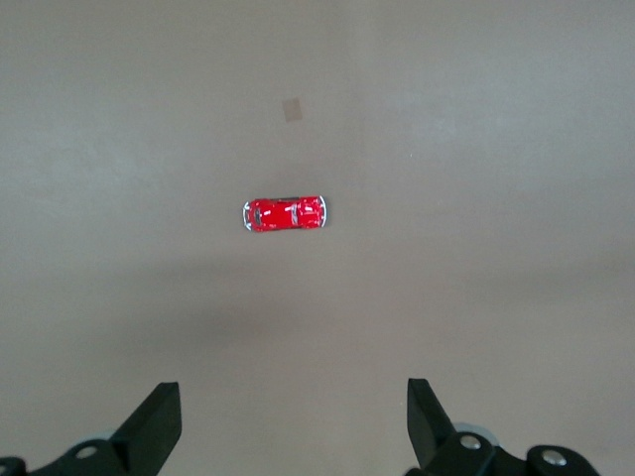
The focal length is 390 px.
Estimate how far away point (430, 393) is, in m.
0.134
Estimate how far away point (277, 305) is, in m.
0.580
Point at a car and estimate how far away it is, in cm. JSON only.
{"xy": [294, 212], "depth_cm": 53.3}
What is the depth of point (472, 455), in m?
0.098
